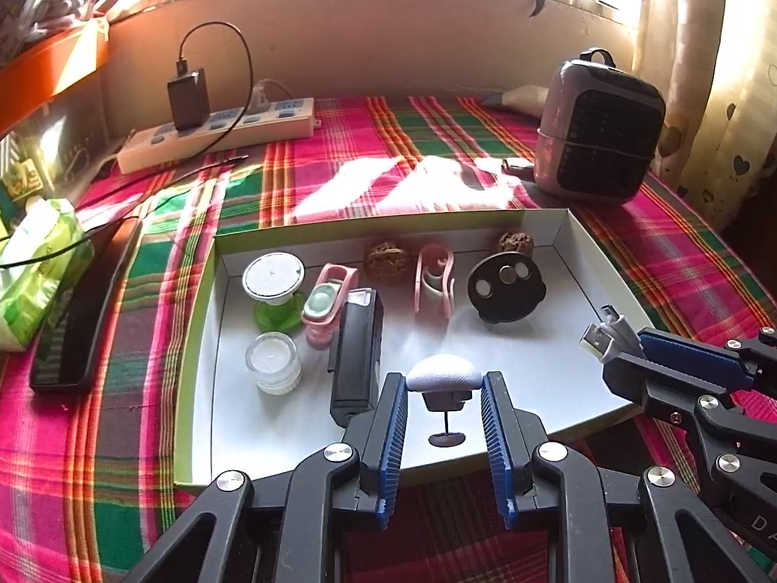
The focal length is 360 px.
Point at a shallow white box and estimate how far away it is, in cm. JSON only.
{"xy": [203, 315], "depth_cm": 15.6}
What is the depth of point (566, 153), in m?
0.280
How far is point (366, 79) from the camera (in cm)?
46.2
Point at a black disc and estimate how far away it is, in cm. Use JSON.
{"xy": [505, 289], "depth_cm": 20.7}
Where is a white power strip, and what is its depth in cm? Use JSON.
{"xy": [212, 131], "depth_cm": 30.5}
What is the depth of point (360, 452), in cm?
7.9
